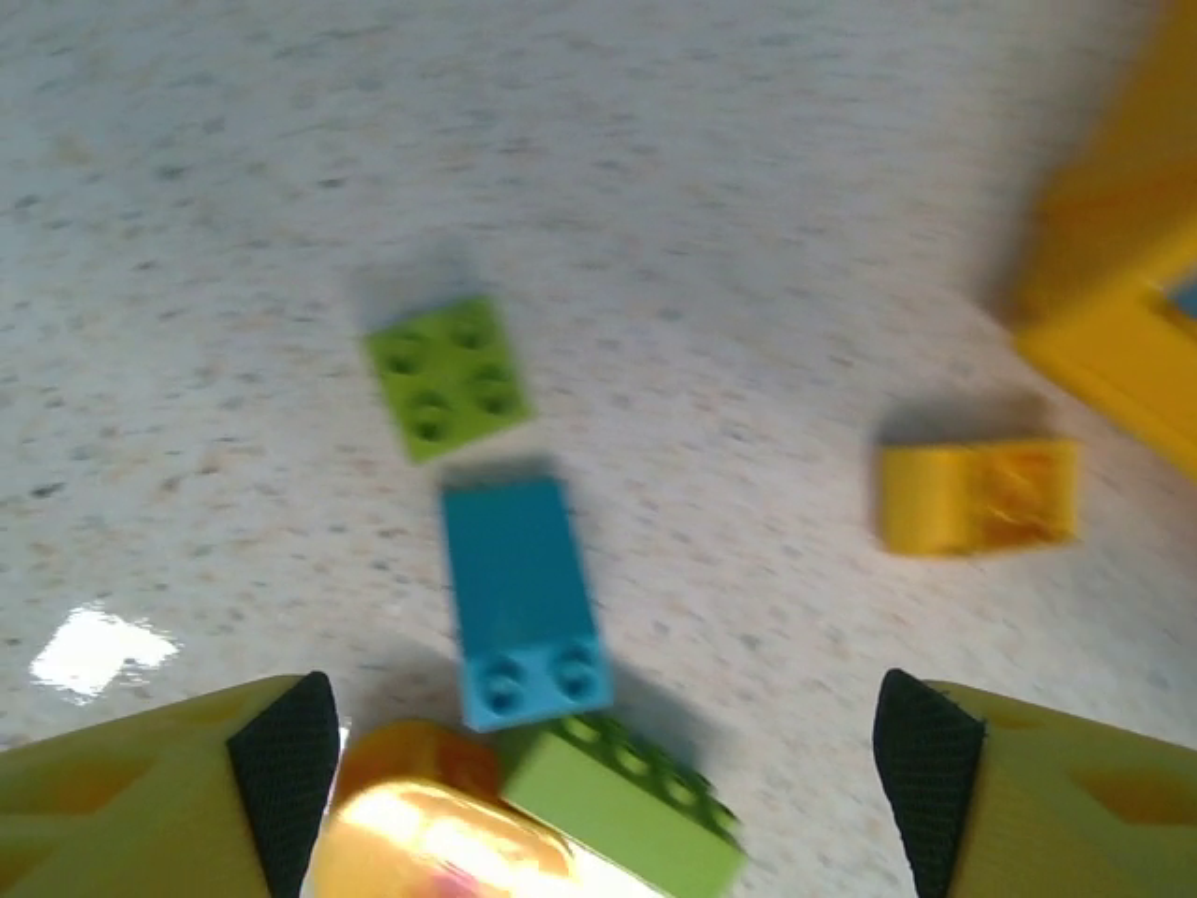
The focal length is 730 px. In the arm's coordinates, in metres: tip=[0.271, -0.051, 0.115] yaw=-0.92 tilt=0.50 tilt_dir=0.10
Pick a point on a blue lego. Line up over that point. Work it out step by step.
Blue lego: pixel (524, 599)
Where the gripper would land: (519, 583)
Error right in the image ≈ 0.000 m
Error up in the image ≈ -0.003 m
Image right, in the arm's axes = (cos(yaw), sin(yaw)) = (cos(-0.92), sin(-0.92)) = (0.606, -0.796)
Image up, in the arm's axes = (-sin(yaw), cos(yaw)) = (0.796, 0.606)
Move = error right · image right + error up · image up = 0.000 · (0.606, -0.796) + (-0.003) · (0.796, 0.606) = (-0.002, -0.002) m
New position = tip + move = (0.271, -0.051) + (-0.002, -0.002) = (0.269, -0.053) m
Distance to move = √((-0.002)² + (-0.002)²) = 0.003 m
Lined up before moving (within 0.02 m)? 0.003 < 0.02, so yes
